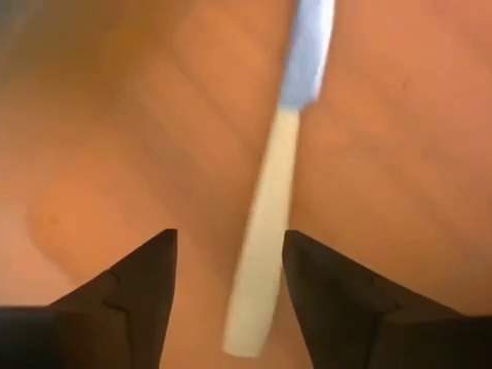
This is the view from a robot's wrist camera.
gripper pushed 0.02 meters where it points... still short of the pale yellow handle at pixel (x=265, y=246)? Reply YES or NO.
YES
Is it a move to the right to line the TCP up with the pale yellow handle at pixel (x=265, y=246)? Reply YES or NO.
YES
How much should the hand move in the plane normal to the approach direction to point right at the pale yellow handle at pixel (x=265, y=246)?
0.017 meters right; 0.021 meters down
